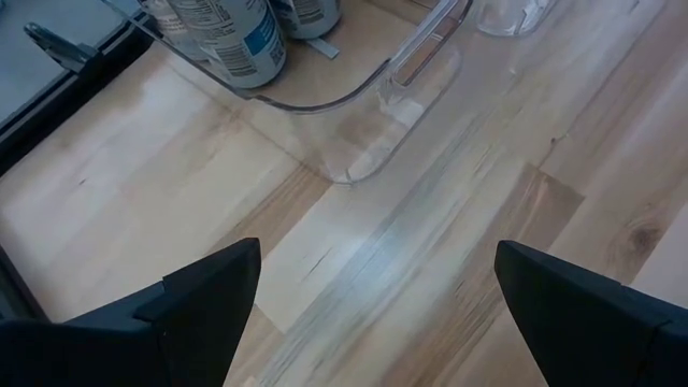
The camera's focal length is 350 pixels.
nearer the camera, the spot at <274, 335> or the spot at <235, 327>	The spot at <235, 327>
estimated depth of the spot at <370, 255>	223 mm
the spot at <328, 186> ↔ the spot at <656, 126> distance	220 mm
